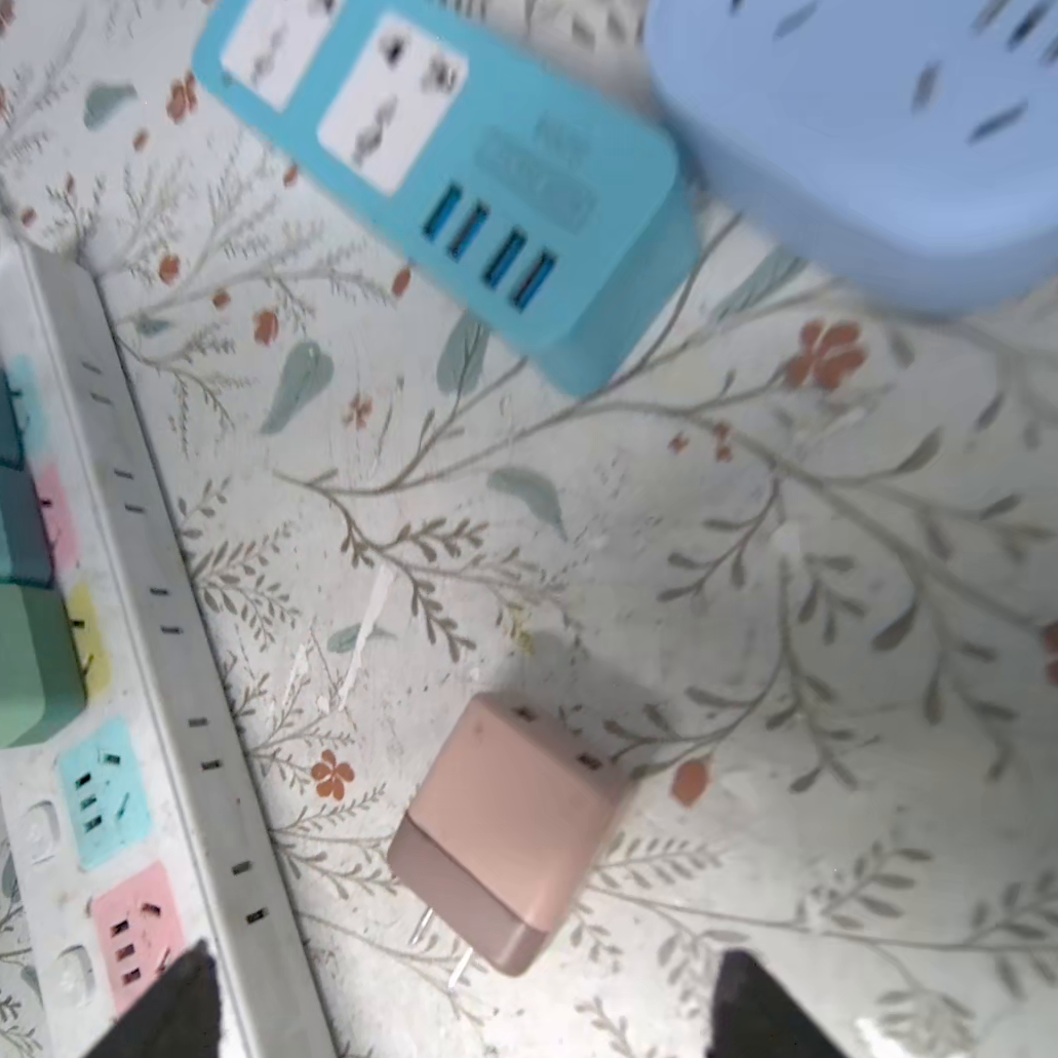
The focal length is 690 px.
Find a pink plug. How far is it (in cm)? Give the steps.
Position in the image: (503, 831)
Edge pixels: (450, 926), (562, 726)
Span in pixels = sqrt((562 - 450)^2 + (926 - 726)^2) = 229 px
Physical span ≈ 4.9 cm
Distance from the camera = focal length * physical span / span in pixels = 690 * 4.9 / 229 = 14.8 cm
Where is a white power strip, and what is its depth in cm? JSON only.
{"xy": [181, 634], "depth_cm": 21.9}
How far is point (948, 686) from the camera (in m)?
0.139
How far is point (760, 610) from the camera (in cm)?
15.6
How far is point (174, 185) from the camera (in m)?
0.254
